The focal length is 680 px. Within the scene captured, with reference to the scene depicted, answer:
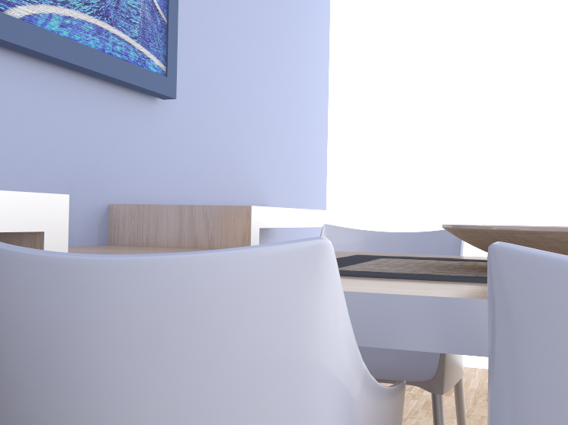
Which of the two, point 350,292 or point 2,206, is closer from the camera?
point 350,292

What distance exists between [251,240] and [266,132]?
138 cm

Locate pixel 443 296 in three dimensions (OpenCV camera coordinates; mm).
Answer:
(190, 101, 805)

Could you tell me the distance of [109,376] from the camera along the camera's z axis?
2.07 ft

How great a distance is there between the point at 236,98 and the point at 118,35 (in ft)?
3.13

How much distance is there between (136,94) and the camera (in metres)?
2.14

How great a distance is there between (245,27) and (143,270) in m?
2.46

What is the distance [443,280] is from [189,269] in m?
0.52

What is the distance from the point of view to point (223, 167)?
2729 millimetres

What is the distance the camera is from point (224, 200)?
2747 mm

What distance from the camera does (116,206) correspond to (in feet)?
6.59

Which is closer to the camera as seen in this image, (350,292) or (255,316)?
(255,316)

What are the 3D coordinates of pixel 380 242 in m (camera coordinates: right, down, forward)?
(0.30, 0.10, 2.13)

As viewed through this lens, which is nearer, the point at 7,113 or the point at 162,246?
the point at 7,113

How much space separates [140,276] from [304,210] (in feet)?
5.50

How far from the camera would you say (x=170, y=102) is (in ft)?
7.66

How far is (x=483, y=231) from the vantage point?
43.2 inches

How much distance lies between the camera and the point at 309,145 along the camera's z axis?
3.75 meters

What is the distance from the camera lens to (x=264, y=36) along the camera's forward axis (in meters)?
3.11

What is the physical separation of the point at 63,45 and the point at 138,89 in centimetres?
39

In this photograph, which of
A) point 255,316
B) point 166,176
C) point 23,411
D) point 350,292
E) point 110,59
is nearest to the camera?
point 255,316

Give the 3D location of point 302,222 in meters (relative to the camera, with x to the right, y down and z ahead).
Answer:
(0.06, 0.03, 2.25)

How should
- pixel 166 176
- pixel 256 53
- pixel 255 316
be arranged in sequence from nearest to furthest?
pixel 255 316, pixel 166 176, pixel 256 53
